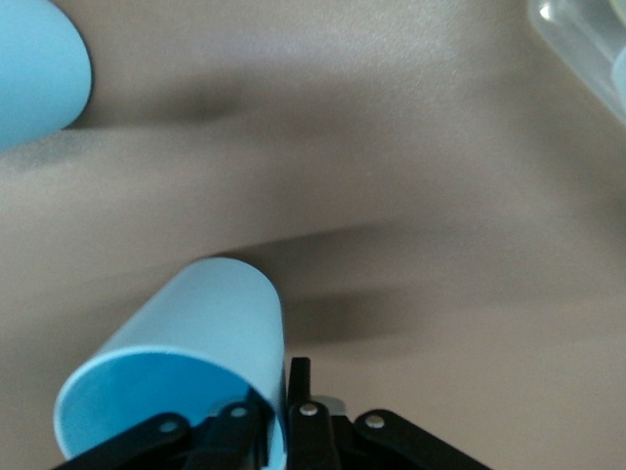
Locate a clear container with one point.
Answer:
(580, 46)

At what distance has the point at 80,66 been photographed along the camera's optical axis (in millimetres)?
163

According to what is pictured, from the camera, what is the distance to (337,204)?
18.6 centimetres

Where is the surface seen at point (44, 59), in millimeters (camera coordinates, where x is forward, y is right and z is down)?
(140, -96, -63)

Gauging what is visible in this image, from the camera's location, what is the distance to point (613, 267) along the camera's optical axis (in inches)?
7.31

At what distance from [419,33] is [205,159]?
106 mm

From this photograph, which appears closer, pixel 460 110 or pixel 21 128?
pixel 21 128

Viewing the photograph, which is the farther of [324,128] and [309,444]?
[324,128]

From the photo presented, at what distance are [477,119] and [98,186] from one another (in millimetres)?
176

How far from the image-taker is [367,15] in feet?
0.514

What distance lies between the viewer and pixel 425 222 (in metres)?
0.185

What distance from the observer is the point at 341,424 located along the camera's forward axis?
0.119 m

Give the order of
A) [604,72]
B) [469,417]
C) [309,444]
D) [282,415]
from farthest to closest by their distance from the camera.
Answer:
[469,417] > [604,72] > [282,415] > [309,444]

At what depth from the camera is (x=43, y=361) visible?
0.229m

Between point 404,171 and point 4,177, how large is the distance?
19.4 centimetres

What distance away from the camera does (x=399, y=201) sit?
18.3 cm

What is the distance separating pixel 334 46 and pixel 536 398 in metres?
0.207

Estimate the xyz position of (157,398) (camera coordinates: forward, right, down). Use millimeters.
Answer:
(172, -68, 72)
